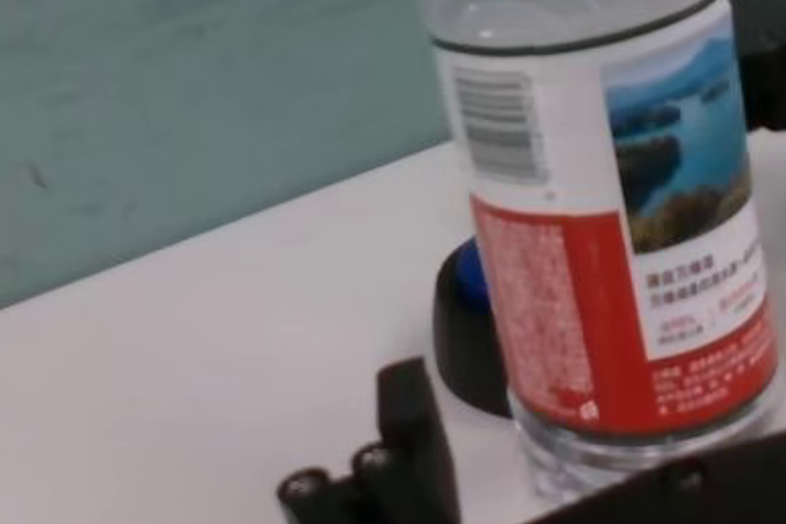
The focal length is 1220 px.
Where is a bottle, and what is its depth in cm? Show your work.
Location: (577, 15)
Opposite edges: (437, 60), (725, 1)
Size in the image = √((725 - 437)² + (60 - 1)²) = 294 px
Actual size ≈ 6.0 cm
Depth = focal length · actual size / size in the image = 1220 · 6.0 / 294 = 24.9 cm
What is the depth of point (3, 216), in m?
0.51
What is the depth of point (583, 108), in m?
0.24
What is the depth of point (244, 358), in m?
0.42
